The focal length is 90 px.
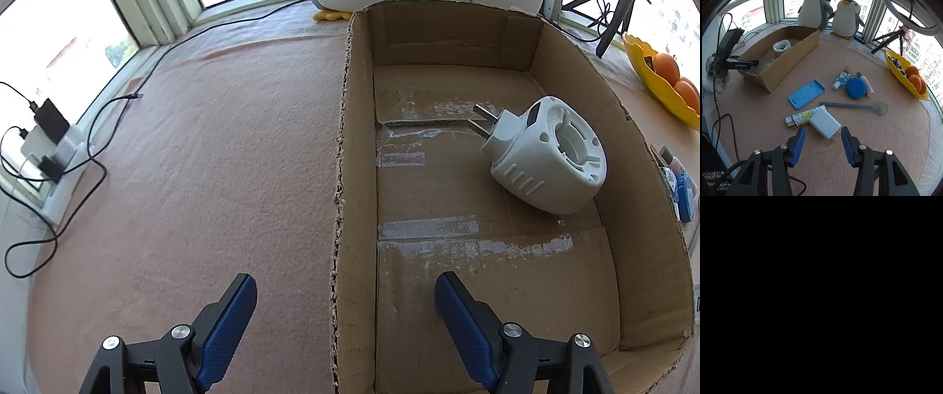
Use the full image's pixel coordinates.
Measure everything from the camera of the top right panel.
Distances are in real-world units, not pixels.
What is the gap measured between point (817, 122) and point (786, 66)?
150 mm

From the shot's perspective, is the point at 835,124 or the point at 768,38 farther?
the point at 768,38

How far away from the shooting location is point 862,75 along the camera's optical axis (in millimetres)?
221

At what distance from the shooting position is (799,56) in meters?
0.227

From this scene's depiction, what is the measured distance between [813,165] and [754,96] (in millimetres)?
207

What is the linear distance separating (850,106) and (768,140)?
0.601ft

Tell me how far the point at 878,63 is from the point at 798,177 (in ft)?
1.396

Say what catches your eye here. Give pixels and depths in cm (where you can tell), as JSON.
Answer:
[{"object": "light blue phone stand", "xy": [806, 93], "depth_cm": 19.6}, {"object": "grey spoon", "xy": [854, 106], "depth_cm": 19.4}, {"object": "small clear blue bottle", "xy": [841, 78]}, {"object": "patterned lighter", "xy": [801, 117], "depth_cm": 16.7}, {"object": "flat white charger", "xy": [825, 125], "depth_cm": 14.7}, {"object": "pale pink tube", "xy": [868, 87], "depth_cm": 20.1}]

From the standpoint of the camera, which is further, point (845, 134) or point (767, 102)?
point (767, 102)

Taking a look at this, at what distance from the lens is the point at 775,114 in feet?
0.566

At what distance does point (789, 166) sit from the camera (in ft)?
0.202

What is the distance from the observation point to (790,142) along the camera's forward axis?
0.272 ft

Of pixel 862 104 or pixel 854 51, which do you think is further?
pixel 854 51

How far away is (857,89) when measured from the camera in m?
0.196

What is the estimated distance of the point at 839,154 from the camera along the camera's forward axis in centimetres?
15.2

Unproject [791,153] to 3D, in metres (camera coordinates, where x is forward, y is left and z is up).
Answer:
(0.069, 0.027, -0.042)

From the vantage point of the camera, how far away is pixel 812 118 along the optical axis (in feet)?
0.482

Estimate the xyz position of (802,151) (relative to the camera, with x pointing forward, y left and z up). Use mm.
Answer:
(149, 37, -84)
